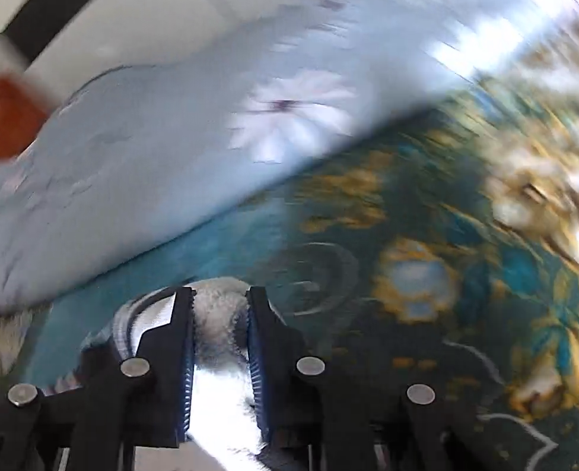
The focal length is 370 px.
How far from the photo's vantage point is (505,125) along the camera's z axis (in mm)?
353

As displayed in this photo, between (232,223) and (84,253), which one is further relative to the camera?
(84,253)

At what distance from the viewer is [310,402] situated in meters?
0.073

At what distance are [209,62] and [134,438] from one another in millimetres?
1196

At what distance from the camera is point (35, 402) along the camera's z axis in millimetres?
57

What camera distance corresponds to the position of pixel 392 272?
1.092 ft

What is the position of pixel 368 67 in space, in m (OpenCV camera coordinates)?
(0.125, -0.238, 0.482)

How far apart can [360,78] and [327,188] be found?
0.548 ft

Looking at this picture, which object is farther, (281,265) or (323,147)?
(323,147)

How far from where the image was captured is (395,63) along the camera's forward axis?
1.469 feet

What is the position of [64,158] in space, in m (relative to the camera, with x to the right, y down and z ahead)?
(-0.686, -0.232, 0.942)

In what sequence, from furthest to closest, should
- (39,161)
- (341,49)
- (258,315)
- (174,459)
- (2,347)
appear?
(39,161) → (2,347) → (341,49) → (174,459) → (258,315)

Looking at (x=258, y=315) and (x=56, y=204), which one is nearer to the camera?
(x=258, y=315)

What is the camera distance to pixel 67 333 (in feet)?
1.881

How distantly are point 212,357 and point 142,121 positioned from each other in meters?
1.097

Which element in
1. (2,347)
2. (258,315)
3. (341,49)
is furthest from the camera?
(2,347)

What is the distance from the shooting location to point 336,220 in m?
0.418

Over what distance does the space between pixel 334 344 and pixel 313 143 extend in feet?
0.896

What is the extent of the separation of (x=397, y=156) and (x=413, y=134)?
40mm

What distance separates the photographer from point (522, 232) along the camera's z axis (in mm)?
275

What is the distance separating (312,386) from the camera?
0.243 feet

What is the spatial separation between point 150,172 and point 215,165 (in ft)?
0.693

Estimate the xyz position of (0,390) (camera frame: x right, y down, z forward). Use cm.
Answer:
(-60.7, 37.0, 55.9)
